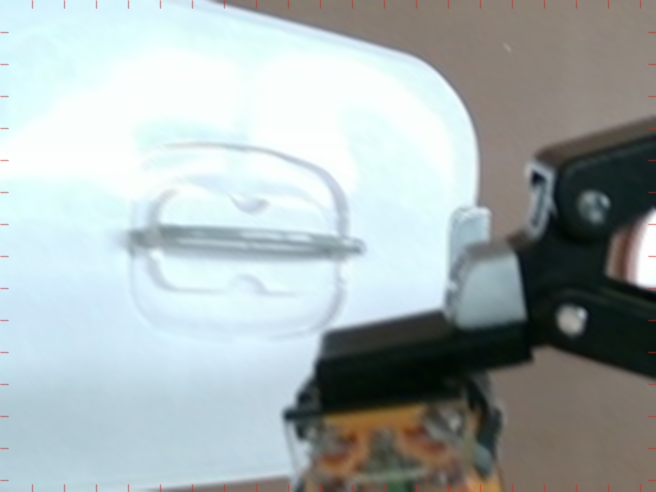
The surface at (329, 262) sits 0.482 m from the camera.
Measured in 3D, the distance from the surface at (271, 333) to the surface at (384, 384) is 0.312 m.
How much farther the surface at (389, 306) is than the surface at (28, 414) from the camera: 0.114 m.
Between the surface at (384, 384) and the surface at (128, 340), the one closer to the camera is the surface at (384, 384).
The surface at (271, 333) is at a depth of 0.463 m.
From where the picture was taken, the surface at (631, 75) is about 0.883 m away.
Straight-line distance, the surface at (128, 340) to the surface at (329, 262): 0.117 m.
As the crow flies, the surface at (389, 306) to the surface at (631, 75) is 0.508 m.
